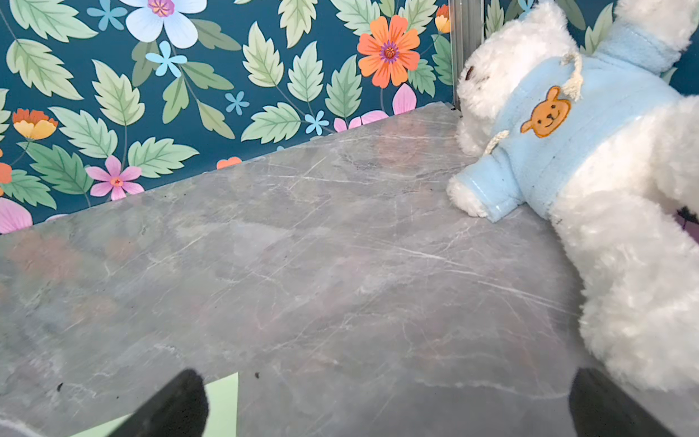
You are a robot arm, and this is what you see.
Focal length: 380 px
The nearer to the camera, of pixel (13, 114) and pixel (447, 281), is pixel (447, 281).
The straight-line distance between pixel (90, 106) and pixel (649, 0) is 21.2 inches.
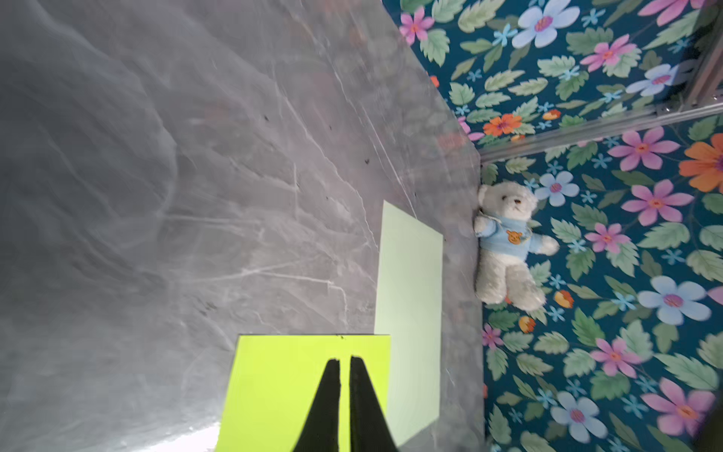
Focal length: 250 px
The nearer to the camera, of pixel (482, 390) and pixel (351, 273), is pixel (351, 273).
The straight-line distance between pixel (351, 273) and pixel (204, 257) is 6.2 inches.
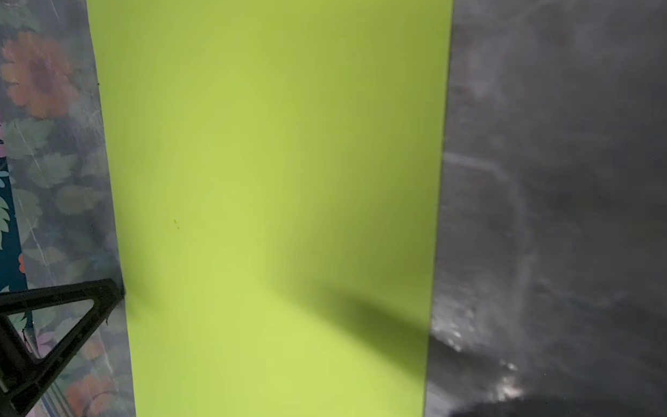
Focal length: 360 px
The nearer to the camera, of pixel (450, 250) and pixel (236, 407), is pixel (450, 250).
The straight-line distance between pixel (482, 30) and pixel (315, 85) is 1.7 inches.
